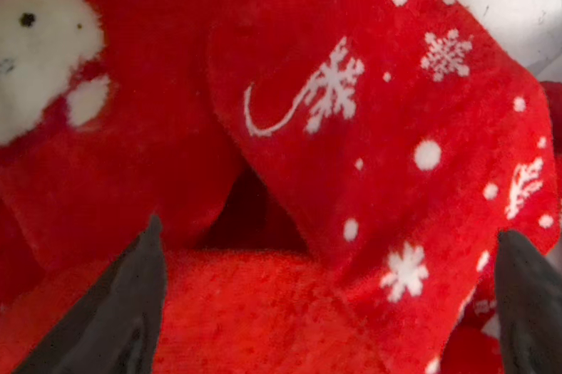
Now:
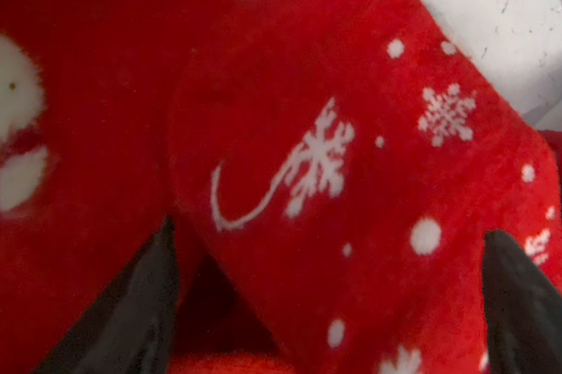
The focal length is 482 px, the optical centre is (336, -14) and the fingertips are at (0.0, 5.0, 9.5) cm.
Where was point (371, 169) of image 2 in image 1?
[380, 98]
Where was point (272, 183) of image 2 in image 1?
[294, 102]
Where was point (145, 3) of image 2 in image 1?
out of view
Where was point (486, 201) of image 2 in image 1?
[481, 127]
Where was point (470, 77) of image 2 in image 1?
[467, 23]
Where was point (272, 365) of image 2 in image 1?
[297, 261]
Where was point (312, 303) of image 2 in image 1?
[330, 203]
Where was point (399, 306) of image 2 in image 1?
[405, 211]
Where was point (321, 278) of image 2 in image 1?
[337, 184]
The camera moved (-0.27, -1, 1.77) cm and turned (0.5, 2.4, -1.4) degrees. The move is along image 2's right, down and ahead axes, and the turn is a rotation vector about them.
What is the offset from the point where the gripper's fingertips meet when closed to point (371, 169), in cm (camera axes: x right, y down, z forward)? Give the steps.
Same point in image 1: (380, 98)
Lens distortion: small
Corrected for the turn = (380, 98) rotated by (-0.5, -2.4, 1.4) degrees = (357, 103)
Parallax in y = 103 − 169 = -66 px
Pixels from centre = 103 − (-14) = 117 px
Depth = (focal length × move down − pixels from centre × move ahead) / parallax = (482 × (-1) − 117 × 1.77) / (-66) = (-482 − 207.09) / (-66) = -689.09 / (-66) = 10.4 cm
Right of the camera ≈ 0.8 cm
Down from the camera ≈ 3.7 cm
Offset = (right, down, depth) − fingertips = (0.8, 3.7, 10.4) − (0.0, 5.0, 9.5) = (0.8, -1.3, 0.9) cm
Is that point where the fingertips would close? maybe
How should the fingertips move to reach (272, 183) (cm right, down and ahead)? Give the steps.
Same point in image 1: (294, 102)
Lens distortion: small
Corrected for the turn = (294, 102) rotated by (-0.5, -2.4, 1.4) degrees = (271, 106)
Parallax in y = 106 − 183 = -77 px
Pixels from centre = 106 − (-14) = 120 px
Depth = (focal length × move down − pixels from centre × move ahead) / parallax = (482 × (-1) − 120 × 1.77) / (-77) = (-482 − 212.4) / (-77) = -694.4 / (-77) = 9.0 cm
Right of the camera ≈ -1.2 cm
Down from the camera ≈ 3.5 cm
Offset = (right, down, depth) − fingertips = (-1.2, 3.5, 9.0) − (0.0, 5.0, 9.5) = (-1.2, -1.5, -0.5) cm
Is that point where the fingertips would close? maybe
